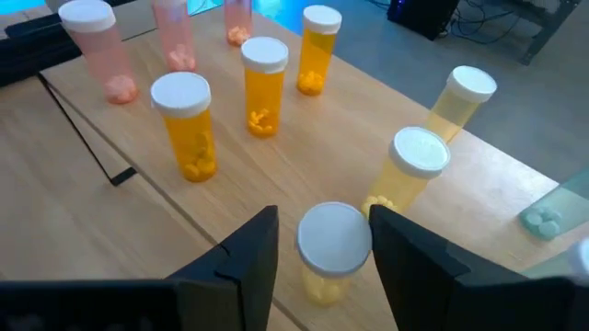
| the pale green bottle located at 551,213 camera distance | 180 mm |
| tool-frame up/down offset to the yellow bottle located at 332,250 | down 6 mm |
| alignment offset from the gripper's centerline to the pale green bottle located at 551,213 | right 143 mm, then down 35 mm |
